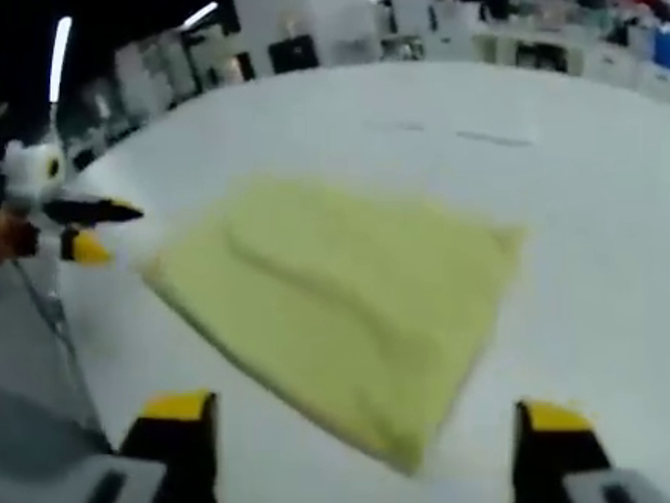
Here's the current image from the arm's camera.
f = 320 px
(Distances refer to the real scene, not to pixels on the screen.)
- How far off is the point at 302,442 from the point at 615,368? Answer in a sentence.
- That's roughly 216 mm.
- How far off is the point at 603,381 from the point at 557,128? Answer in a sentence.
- That's roughly 431 mm.
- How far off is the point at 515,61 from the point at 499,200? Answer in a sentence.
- That's roughly 4716 mm.
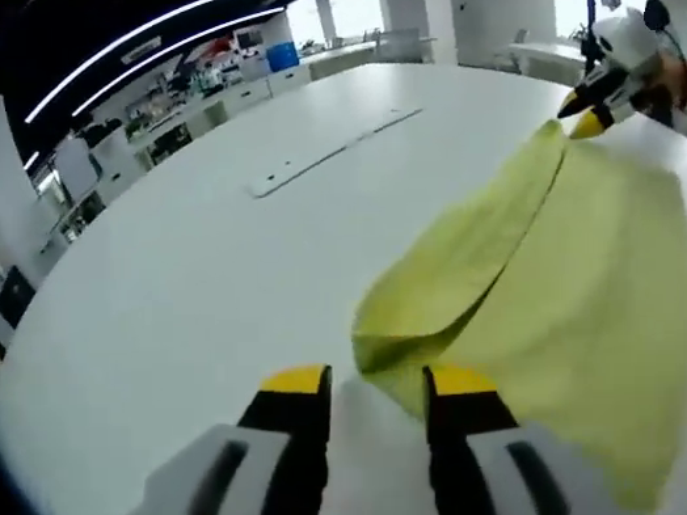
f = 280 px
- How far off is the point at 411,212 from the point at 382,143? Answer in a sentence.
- That's roughly 151 mm.
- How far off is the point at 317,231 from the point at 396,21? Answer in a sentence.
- That's roughly 4708 mm.
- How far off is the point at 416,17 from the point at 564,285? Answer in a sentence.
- That's roughly 4530 mm.
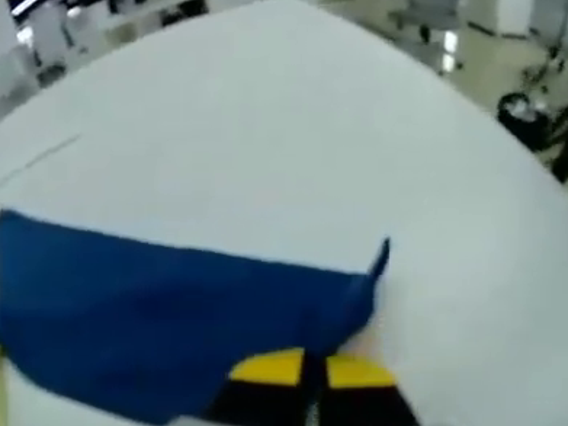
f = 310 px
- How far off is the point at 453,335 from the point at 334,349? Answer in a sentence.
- That's roughly 58 mm.
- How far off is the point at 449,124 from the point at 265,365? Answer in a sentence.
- That's roughly 226 mm.
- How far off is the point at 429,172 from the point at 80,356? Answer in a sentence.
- That's roughly 253 mm.
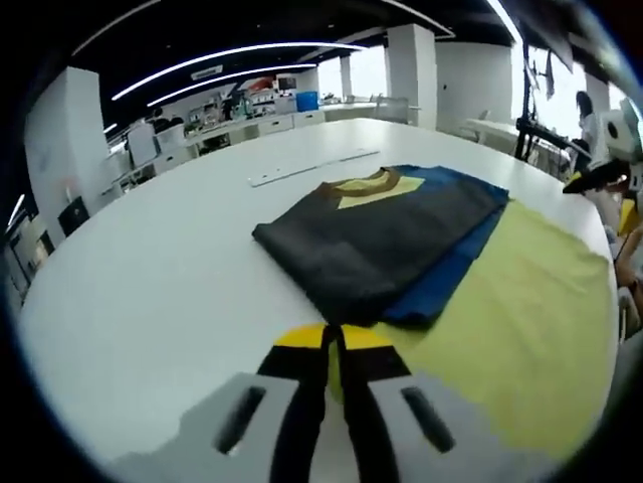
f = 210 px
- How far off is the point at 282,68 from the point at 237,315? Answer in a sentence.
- That's roughly 7519 mm.
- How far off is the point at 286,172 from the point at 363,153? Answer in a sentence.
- That's roughly 180 mm.
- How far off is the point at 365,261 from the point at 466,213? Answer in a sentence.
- That's roughly 152 mm.
